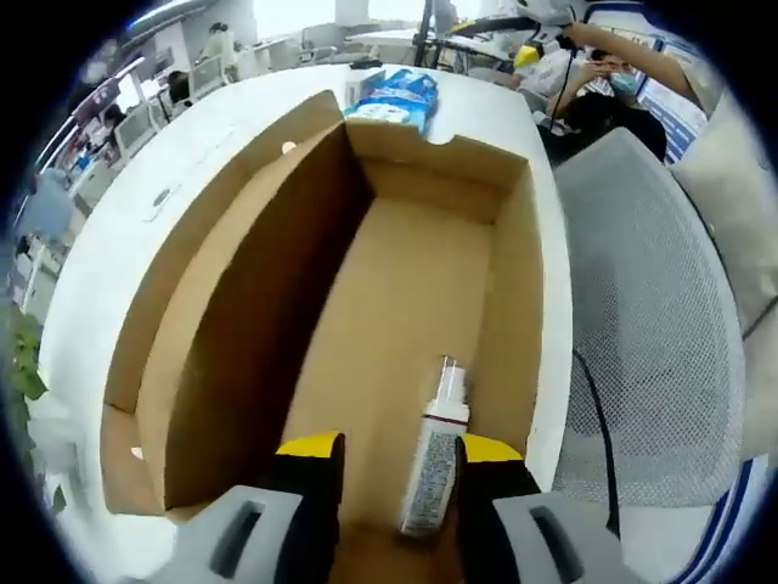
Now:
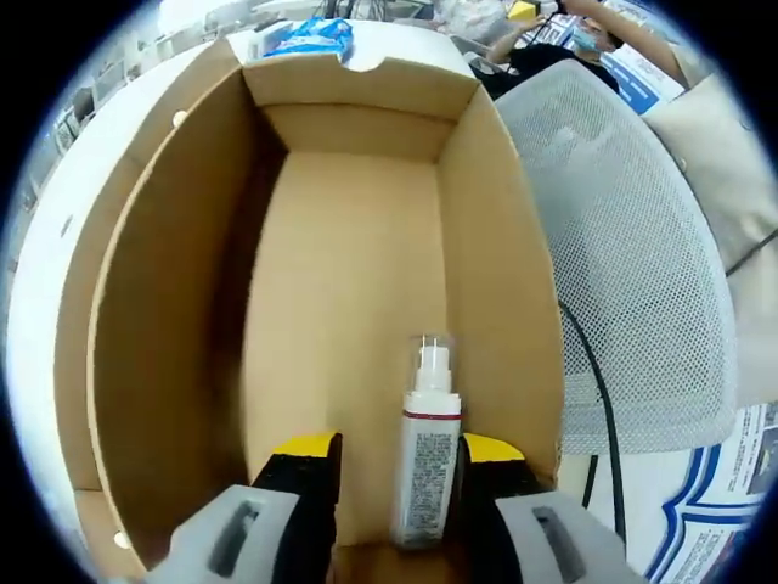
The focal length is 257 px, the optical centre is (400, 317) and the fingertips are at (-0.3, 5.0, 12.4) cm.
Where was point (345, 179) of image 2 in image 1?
[417, 229]
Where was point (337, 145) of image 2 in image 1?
[414, 198]
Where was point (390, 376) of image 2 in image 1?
[419, 387]
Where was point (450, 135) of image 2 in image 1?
[503, 203]
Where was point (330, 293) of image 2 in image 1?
[387, 320]
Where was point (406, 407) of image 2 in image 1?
[425, 412]
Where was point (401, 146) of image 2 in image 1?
[467, 206]
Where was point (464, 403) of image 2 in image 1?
[473, 413]
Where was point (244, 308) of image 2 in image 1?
[315, 323]
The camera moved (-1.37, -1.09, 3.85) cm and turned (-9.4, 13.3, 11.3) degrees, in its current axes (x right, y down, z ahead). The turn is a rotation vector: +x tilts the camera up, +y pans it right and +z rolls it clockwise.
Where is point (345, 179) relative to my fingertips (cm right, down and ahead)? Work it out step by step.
In image 1: (417, 229)
Lens distortion: too large to triangulate
Depth by eye ≈ 16.5 cm
Right of the camera ≈ -4.0 cm
Down from the camera ≈ -10.1 cm
From the fingertips = (right, down, depth) − fingertips = (-4.0, -10.1, 16.5) − (-0.3, 5.0, 12.4) = (-3.7, -15.1, 4.1) cm
Between the fingers? no
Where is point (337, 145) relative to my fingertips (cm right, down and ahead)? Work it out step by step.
In image 1: (414, 198)
Lens distortion: too large to triangulate
Depth by eye ≈ 16.1 cm
Right of the camera ≈ -4.9 cm
Down from the camera ≈ -13.3 cm
From the fingertips = (right, down, depth) − fingertips = (-4.9, -13.3, 16.1) − (-0.3, 5.0, 12.4) = (-4.6, -18.3, 3.7) cm
Between the fingers? no
